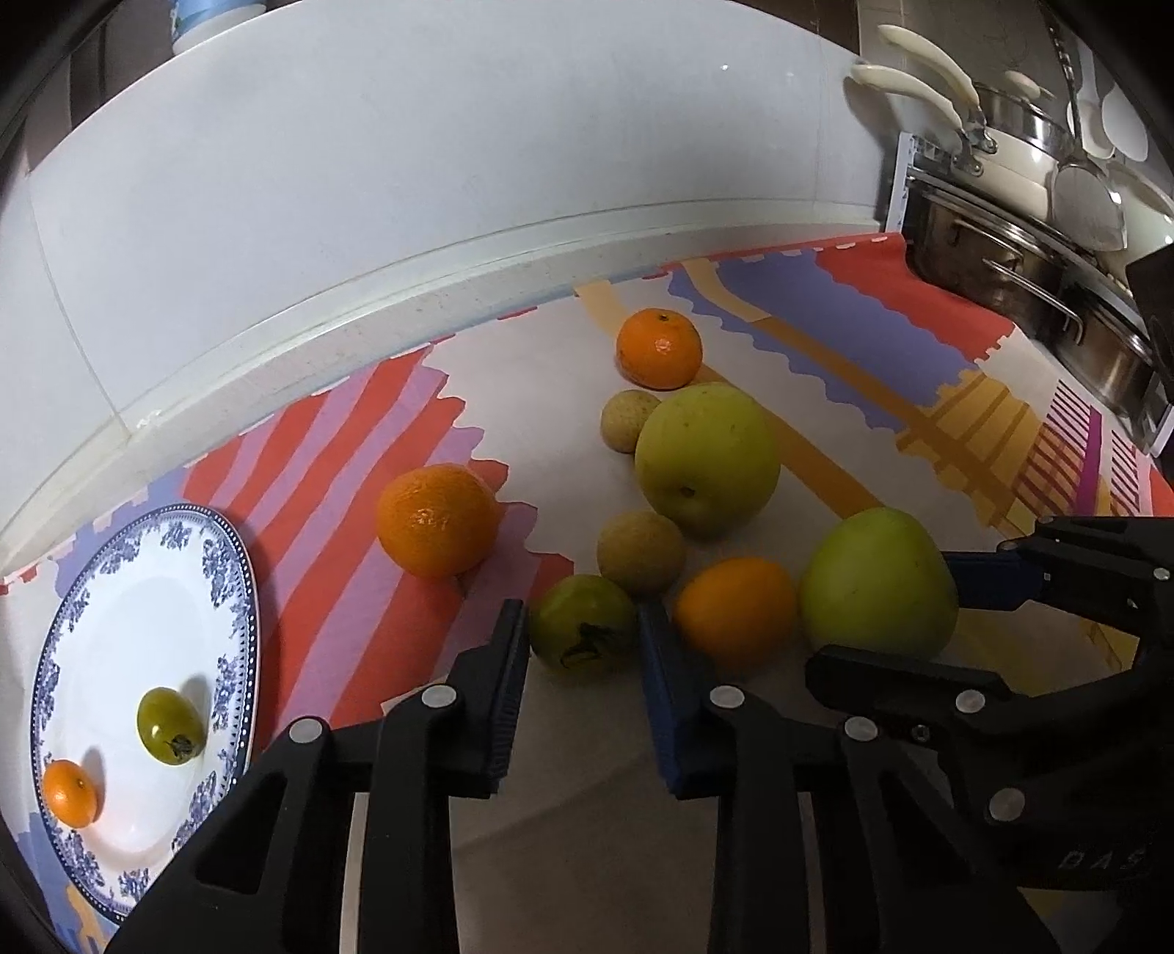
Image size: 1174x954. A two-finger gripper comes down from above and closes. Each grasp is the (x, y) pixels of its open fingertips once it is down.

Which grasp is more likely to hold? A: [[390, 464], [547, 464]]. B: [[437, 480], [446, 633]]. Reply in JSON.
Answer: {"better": "B", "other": "misses"}

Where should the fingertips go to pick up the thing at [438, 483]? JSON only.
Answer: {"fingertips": [[369, 583], [528, 504]]}

